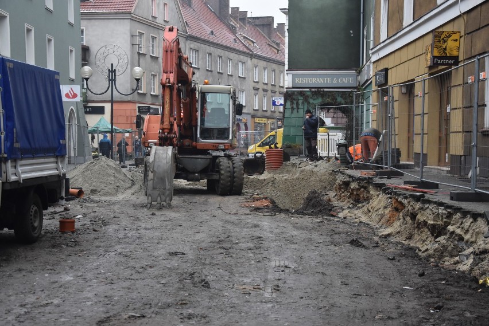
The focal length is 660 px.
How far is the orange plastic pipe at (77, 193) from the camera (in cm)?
1186.7
